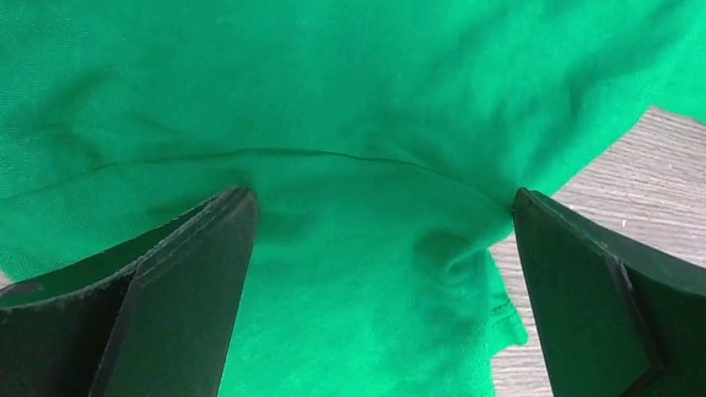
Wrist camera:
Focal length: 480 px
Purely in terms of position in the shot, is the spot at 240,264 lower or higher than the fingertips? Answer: Lower
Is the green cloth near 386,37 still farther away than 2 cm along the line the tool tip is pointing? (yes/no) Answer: Yes
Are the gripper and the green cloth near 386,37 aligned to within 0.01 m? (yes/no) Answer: No
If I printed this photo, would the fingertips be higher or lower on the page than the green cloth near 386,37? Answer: Lower
